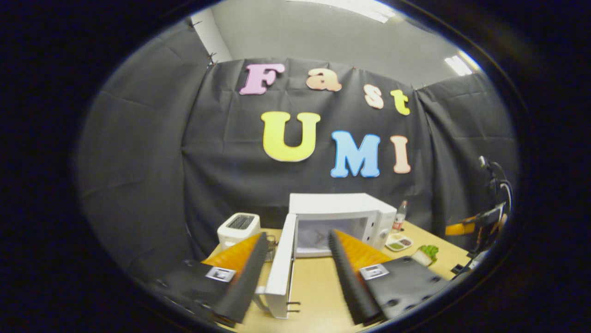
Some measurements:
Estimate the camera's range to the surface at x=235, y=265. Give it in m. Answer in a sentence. The surface at x=235, y=265 lies at roughly 0.076 m from the camera.
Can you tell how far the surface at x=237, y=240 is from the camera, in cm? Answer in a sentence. The distance from the camera to the surface at x=237, y=240 is 43.6 cm.
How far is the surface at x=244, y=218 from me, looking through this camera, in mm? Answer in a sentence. Along the camera's viewing axis, the surface at x=244, y=218 is 588 mm out.
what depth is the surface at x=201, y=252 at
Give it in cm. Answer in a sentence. The distance between the lens and the surface at x=201, y=252 is 75.0 cm.
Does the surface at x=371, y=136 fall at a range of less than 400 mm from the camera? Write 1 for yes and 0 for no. 0
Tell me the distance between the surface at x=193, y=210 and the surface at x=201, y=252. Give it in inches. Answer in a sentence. The estimated distance from the surface at x=201, y=252 to the surface at x=193, y=210 is 16.0 in.
